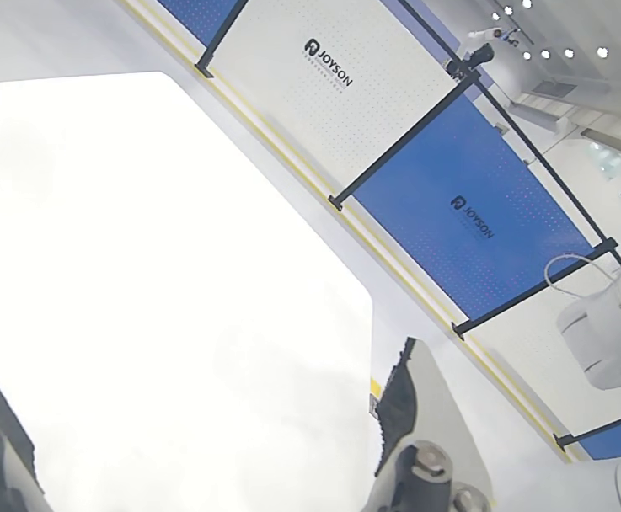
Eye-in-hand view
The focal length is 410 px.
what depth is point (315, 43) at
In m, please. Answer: 2.91 m.
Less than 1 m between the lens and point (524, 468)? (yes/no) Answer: No.
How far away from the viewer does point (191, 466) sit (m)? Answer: 0.28 m.
